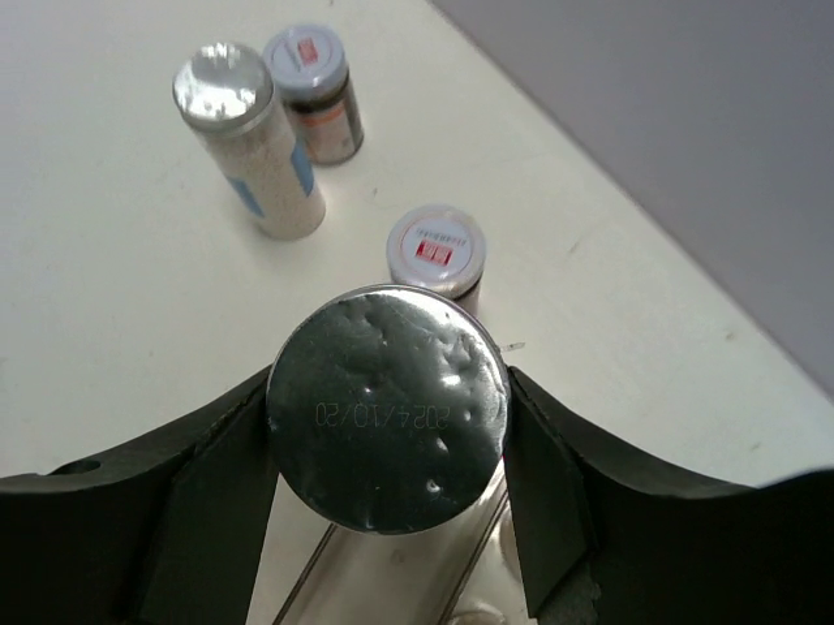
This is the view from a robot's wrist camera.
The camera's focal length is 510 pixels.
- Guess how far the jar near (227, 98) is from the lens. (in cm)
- About 29 cm.
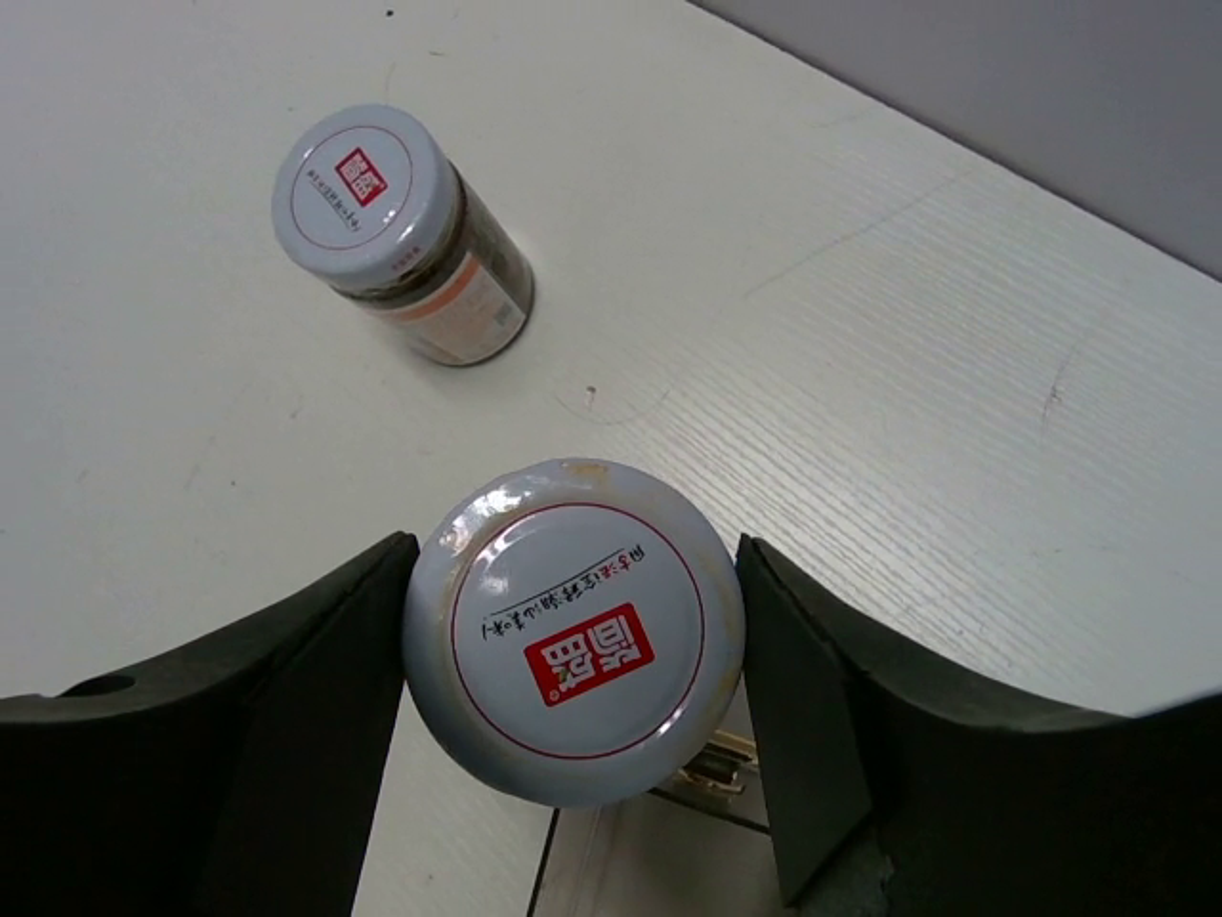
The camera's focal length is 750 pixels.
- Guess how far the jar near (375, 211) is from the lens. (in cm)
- About 24 cm.
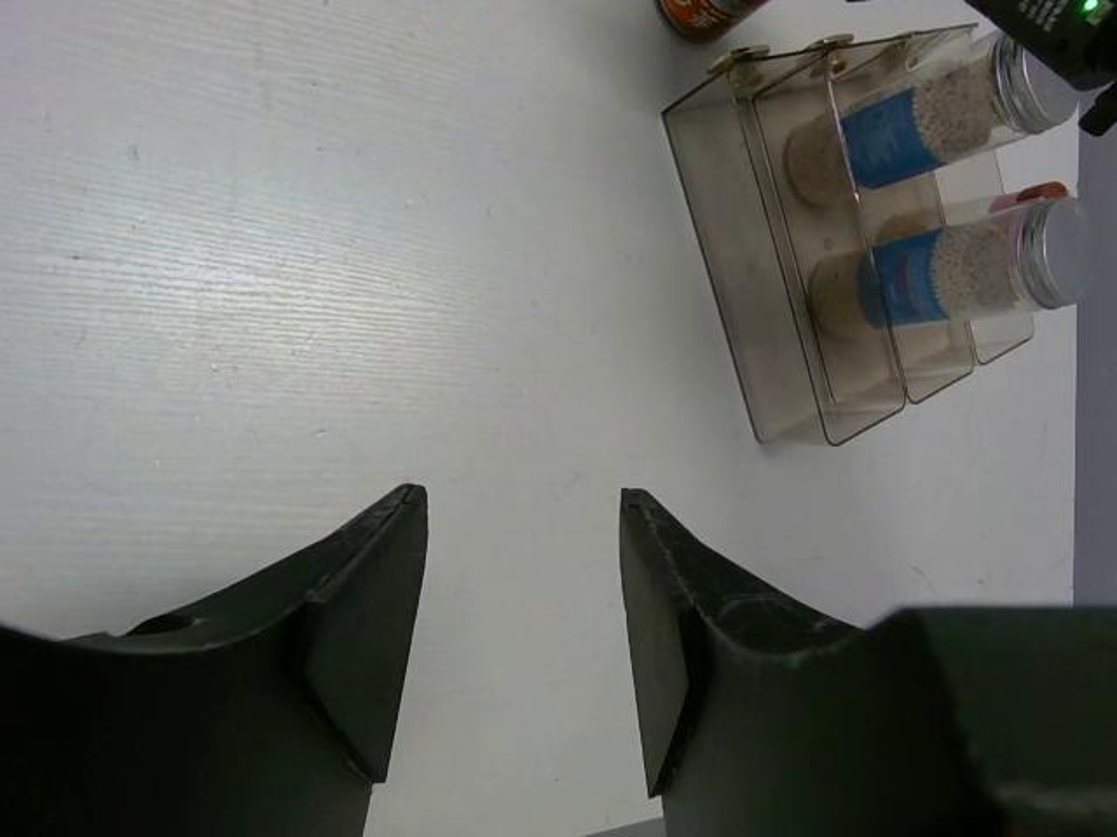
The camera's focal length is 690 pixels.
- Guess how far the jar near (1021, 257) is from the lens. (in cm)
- About 36 cm.
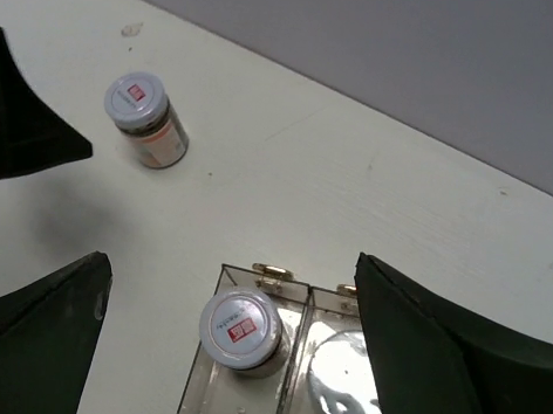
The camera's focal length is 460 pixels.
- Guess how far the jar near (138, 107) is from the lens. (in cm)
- About 45 cm.
